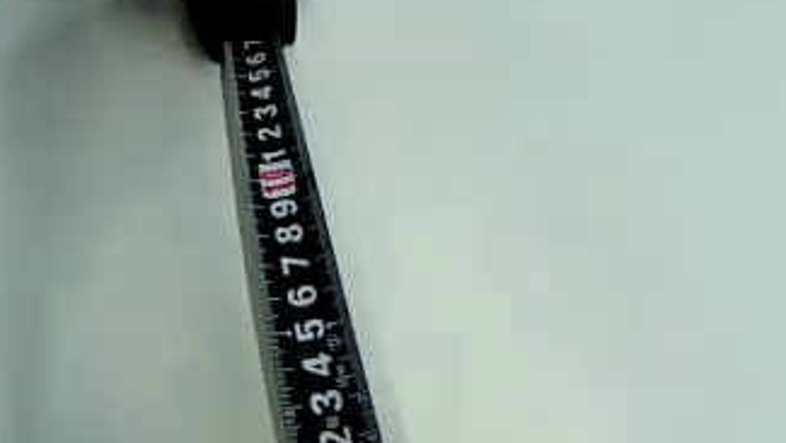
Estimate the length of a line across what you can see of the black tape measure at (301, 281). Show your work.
Real size ≈ 2.4 cm
Edge pixels: (252, 294), (336, 272)
Size in the image = √((336 - 252)² + (294 - 272)²) = 87 px
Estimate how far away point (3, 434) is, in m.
0.134
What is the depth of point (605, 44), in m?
0.204
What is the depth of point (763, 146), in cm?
17.3
